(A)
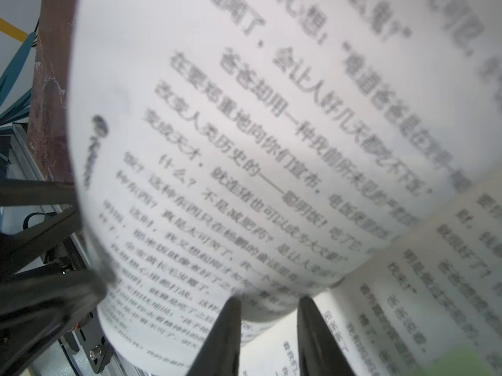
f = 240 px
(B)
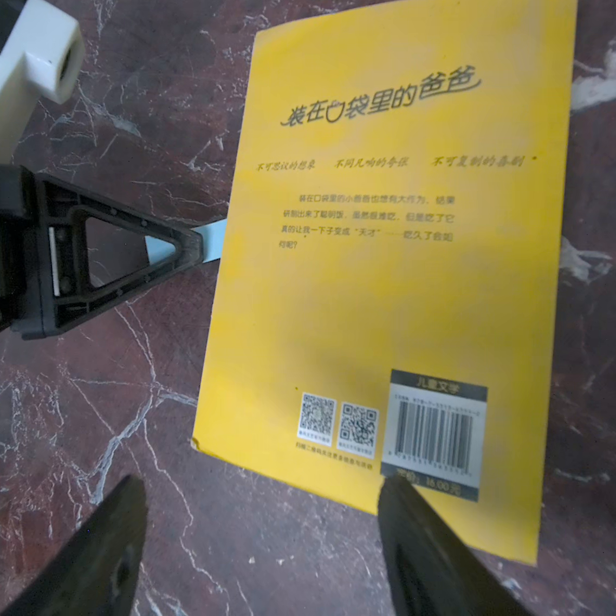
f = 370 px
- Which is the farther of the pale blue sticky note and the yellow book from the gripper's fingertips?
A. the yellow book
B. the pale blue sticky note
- B. the pale blue sticky note
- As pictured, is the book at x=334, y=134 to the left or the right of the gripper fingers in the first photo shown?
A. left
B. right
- B. right
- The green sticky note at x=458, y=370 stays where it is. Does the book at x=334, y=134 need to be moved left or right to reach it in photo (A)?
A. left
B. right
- B. right
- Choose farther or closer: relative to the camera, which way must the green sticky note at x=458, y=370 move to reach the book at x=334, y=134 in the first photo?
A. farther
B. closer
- B. closer
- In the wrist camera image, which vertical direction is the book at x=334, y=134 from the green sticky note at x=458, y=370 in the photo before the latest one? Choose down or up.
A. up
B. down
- A. up
